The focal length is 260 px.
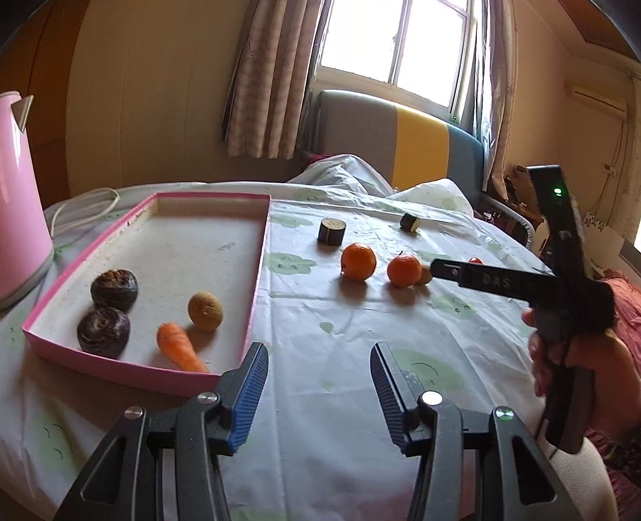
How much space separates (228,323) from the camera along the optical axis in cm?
18.4

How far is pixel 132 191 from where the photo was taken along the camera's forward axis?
1.327 ft

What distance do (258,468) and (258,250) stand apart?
222 mm

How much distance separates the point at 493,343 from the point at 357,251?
0.176 meters

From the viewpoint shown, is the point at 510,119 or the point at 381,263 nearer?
the point at 381,263

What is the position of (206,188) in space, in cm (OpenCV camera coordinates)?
(-20.0, -12.9, 41.3)

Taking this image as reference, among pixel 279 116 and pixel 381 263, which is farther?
pixel 279 116

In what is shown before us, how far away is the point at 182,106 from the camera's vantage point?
99.0cm

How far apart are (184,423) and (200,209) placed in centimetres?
34.6

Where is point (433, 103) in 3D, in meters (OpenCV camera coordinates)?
(0.770, -1.090, 1.416)

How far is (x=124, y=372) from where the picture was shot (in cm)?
10.5

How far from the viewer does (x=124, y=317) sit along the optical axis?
0.141 meters

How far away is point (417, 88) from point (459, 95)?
0.365 m

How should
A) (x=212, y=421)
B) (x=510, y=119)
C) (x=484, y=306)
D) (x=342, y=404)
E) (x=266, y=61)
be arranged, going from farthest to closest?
1. (x=510, y=119)
2. (x=266, y=61)
3. (x=484, y=306)
4. (x=342, y=404)
5. (x=212, y=421)

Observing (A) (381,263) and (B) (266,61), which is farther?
(B) (266,61)

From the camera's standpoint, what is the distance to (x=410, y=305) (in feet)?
0.834

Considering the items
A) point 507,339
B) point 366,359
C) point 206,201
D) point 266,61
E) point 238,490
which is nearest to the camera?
point 238,490

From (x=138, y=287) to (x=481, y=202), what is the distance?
1821 mm

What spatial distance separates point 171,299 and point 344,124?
3.698ft

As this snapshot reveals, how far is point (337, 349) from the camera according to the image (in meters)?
0.186

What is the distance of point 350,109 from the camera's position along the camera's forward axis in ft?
3.476

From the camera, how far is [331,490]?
0.095 m

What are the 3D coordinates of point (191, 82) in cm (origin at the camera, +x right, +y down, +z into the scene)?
(-63.0, -89.7, 94.0)
